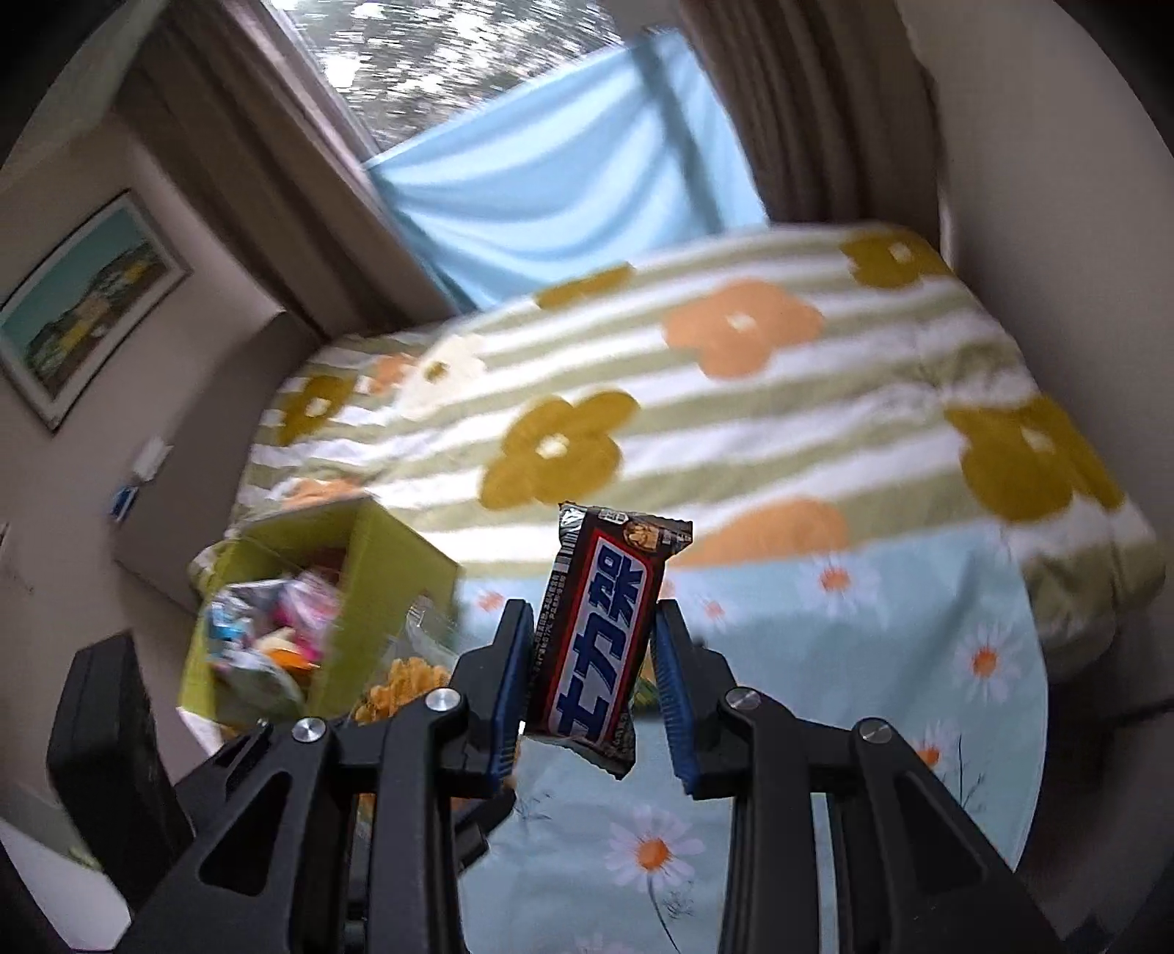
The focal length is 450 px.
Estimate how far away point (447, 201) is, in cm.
113.3
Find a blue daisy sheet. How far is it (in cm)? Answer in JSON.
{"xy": [915, 630], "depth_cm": 22.3}
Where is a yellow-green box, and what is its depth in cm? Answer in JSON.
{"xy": [389, 564], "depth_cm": 30.9}
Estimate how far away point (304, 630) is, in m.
0.317
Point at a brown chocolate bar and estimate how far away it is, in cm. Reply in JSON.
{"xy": [596, 610], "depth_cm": 11.5}
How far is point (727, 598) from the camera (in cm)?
30.3
